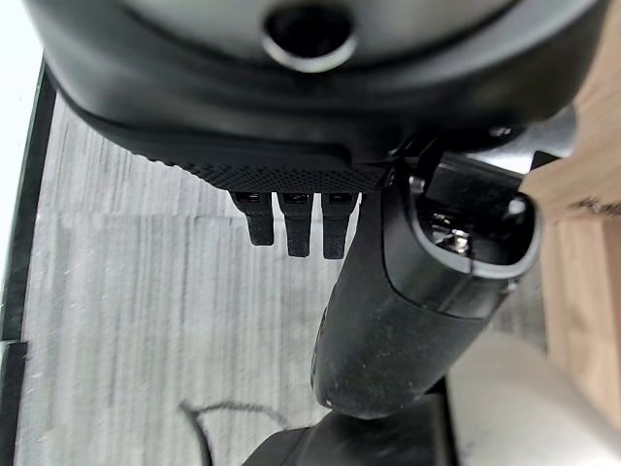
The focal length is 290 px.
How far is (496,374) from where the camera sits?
0.133 m

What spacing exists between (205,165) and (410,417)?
0.124 meters

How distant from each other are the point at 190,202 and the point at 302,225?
636mm

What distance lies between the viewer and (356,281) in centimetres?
8.8

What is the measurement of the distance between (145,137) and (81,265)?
2.620 feet

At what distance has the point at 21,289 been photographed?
64.6 centimetres

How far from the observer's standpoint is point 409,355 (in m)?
0.087

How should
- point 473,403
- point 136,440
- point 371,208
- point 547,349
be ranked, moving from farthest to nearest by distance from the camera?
point 547,349 > point 136,440 > point 473,403 > point 371,208

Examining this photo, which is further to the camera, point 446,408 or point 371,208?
point 446,408

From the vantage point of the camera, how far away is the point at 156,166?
71.0cm

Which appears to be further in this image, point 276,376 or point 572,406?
point 276,376

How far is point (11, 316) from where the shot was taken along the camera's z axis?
2.073 ft

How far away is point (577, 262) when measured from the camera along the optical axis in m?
0.676

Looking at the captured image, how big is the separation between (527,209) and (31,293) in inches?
36.22

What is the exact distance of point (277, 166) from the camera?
72 millimetres

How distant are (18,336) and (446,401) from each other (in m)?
0.890

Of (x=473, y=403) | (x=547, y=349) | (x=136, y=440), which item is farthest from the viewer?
(x=547, y=349)

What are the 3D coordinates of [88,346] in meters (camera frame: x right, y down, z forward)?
(-0.514, 0.222, 0.638)

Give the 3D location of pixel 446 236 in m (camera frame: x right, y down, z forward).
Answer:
(0.029, -0.002, 0.069)

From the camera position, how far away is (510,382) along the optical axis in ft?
0.420

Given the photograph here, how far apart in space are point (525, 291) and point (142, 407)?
920mm

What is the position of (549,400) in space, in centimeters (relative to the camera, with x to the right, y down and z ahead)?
(9.3, 6.4, 12.1)

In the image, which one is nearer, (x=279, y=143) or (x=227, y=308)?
(x=279, y=143)
